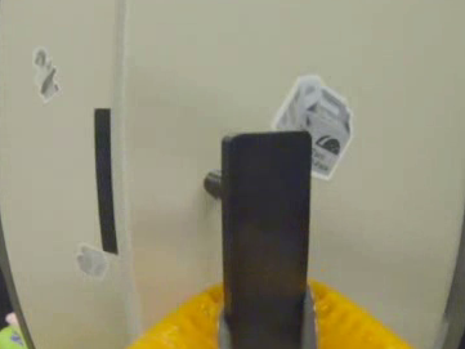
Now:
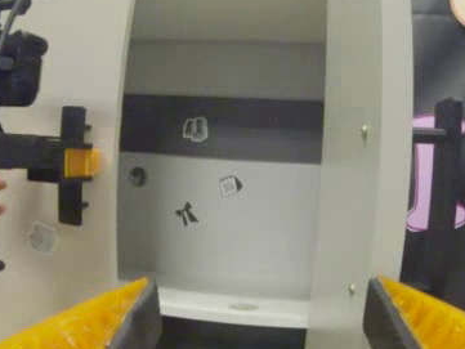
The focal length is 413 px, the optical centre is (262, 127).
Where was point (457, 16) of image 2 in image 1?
out of view
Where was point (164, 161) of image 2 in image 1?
hidden
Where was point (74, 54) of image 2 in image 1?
[108, 38]
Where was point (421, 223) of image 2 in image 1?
out of view
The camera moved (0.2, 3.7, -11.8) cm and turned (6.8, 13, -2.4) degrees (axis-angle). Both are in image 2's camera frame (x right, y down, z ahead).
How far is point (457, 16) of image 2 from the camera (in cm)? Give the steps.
In image 1: out of view, so can't triangulate
Estimated depth ~ 93.9 cm
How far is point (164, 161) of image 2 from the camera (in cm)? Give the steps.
In image 1: hidden, so can't triangulate
Estimated depth ~ 72.8 cm
